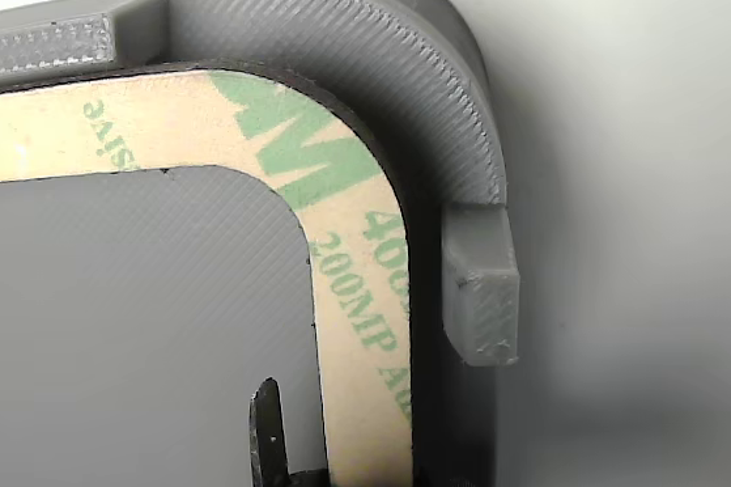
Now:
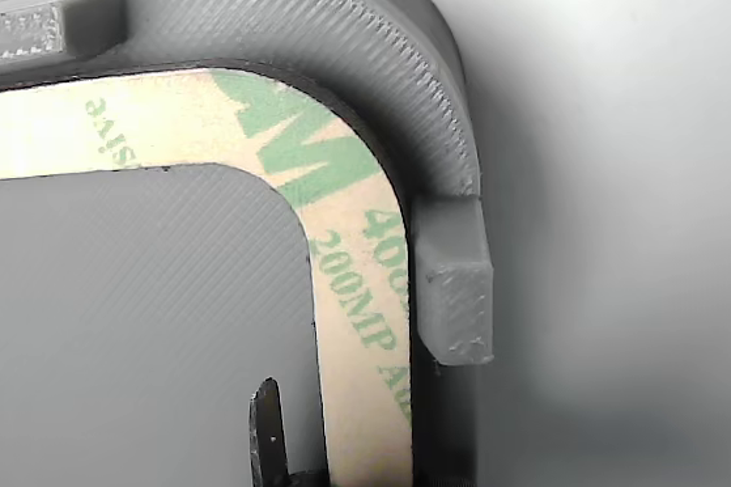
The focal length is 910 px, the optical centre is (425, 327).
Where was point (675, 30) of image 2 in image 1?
[691, 44]
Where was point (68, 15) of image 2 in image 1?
[118, 25]
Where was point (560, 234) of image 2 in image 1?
[577, 238]
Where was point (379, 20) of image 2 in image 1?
[415, 36]
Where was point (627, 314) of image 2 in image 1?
[639, 316]
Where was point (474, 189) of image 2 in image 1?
[500, 198]
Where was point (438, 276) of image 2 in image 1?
[469, 283]
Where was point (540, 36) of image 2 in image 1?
[562, 47]
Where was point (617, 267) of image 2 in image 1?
[631, 271]
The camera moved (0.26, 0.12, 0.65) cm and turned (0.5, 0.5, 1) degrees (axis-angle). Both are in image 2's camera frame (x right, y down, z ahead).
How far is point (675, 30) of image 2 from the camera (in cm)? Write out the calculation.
Match in image 1: (691, 44)
Lens distortion: too large to triangulate
Depth: about 15.2 cm
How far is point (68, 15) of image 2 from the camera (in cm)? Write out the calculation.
Match in image 1: (118, 25)
Lens distortion: too large to triangulate
Depth: about 8.5 cm
